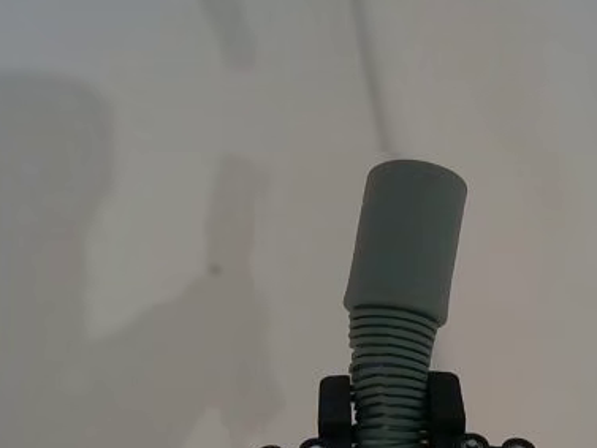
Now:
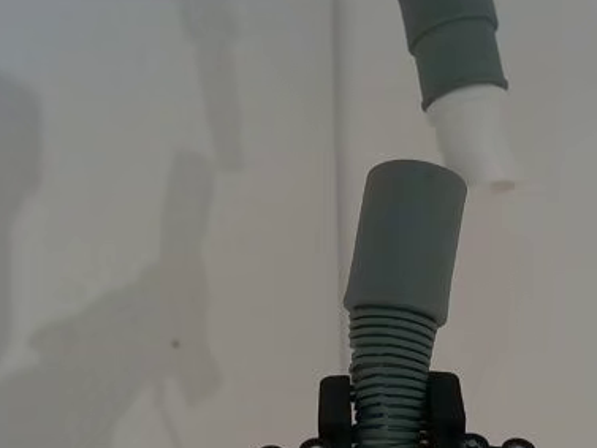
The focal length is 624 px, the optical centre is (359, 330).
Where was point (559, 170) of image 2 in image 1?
[400, 65]
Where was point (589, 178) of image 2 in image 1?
[436, 62]
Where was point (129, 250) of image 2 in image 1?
out of view
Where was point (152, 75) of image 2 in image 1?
out of view
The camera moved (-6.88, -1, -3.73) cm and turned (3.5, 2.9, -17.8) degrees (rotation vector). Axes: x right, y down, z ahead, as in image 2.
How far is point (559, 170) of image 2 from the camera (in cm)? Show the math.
In image 1: (400, 65)
Lens distortion: small
Without the rotation = (400, 65) rotated by (-3.5, -2.9, 17.8) degrees = (439, 129)
Disparity in x = 439 − 559 = -120 px
Pixels from centre = 439 − 359 = 80 px
Depth = (focal length × move right − pixels from centre × move ahead) / disparity = (624 × (-6.88) − 80 × (-3.73)) / (-120) = (-4293.12 − (-298.4)) / (-120) = -3994.72 / (-120) = 33.3 cm
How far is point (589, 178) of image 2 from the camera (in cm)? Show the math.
In image 1: (436, 62)
Lens distortion: small
Without the rotation = (436, 62) rotated by (-3.5, -2.9, 17.8) degrees = (473, 138)
Disparity in x = 473 − 589 = -116 px
Pixels from centre = 473 − 359 = 114 px
Depth = (focal length × move right − pixels from centre × move ahead) / disparity = (624 × (-6.88) − 114 × (-3.73)) / (-116) = (-4293.12 − (-425.22)) / (-116) = -3867.9 / (-116) = 33.3 cm
